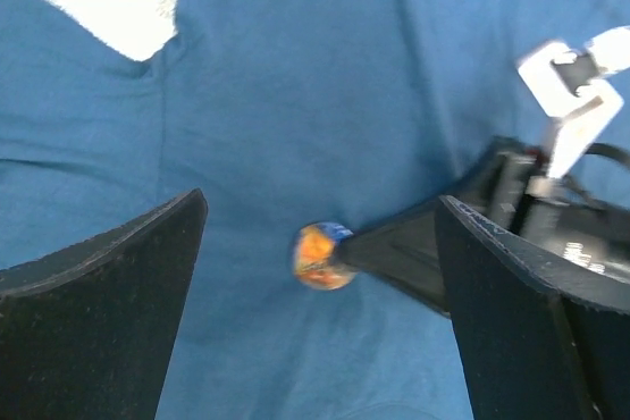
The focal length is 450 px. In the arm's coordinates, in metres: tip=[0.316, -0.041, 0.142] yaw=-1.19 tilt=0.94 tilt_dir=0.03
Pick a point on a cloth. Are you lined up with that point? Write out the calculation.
Cloth: at (358, 11)
Going straight down, the gripper lands at: (238, 175)
Gap right in the picture ~ 0.074 m
Gap up in the picture ~ 0.103 m
Picture right, in the arm's axes = (cos(yaw), sin(yaw)) = (cos(-1.19), sin(-1.19)) = (0.372, -0.928)
Picture up, in the arm's axes = (-sin(yaw), cos(yaw)) = (0.928, 0.372)
Move = gap right * picture right + gap up * picture up = 0.074 * (0.372, -0.928) + 0.103 * (0.928, 0.372) = (0.123, -0.030) m
Goal = tip + move = (0.316, -0.041) + (0.123, -0.030) = (0.439, -0.071) m
Distance to move = sqrt(0.123**2 + (-0.030)**2) = 0.127 m
Lined up (within 0.02 m)? 0.127 >= 0.02, so no
